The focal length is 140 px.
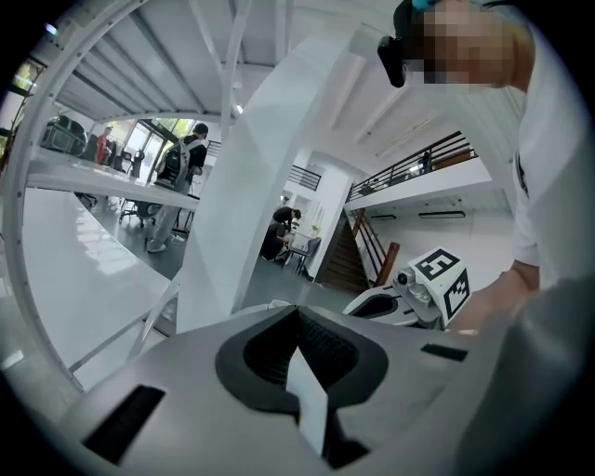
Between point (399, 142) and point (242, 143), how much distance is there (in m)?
5.71

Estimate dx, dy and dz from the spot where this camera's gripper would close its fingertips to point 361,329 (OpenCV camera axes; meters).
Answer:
(0.026, -0.004, -0.046)

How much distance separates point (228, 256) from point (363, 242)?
4.04 metres

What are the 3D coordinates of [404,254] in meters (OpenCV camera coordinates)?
(2.768, 0.427, 3.115)

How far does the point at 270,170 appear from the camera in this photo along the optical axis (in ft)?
1.31

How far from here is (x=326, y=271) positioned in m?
2.81

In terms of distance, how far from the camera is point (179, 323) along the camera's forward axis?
419 mm

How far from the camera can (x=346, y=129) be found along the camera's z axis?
4.67 metres

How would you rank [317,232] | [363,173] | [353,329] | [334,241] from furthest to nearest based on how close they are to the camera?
[363,173] > [317,232] > [334,241] > [353,329]

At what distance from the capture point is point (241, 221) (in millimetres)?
406

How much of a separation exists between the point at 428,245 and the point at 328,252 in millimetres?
2451

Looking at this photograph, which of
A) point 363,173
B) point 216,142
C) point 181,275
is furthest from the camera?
point 363,173

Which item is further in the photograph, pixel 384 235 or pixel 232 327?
pixel 384 235

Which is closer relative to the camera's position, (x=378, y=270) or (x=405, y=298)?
(x=405, y=298)

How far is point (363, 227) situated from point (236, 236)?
4.19 m

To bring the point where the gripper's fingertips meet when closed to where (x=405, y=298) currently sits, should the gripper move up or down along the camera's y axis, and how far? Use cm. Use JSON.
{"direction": "down", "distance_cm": 3.4}

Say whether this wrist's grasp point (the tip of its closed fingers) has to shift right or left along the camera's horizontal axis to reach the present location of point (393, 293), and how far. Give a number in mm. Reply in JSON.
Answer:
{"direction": "right", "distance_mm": 144}

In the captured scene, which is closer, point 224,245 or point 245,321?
point 245,321

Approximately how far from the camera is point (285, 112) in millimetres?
382

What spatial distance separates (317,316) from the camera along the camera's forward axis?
9.3 cm

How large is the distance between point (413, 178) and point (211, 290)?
12.135 feet

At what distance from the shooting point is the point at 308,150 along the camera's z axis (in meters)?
5.31

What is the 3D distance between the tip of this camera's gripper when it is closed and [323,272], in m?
2.48

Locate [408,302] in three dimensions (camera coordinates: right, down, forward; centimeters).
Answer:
(15.4, 9.0, 15.5)

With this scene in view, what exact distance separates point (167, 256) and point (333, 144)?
6345 mm

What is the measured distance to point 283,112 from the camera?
38.1 centimetres

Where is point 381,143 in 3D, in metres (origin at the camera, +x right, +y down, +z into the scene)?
(3.171, -3.576, 4.272)
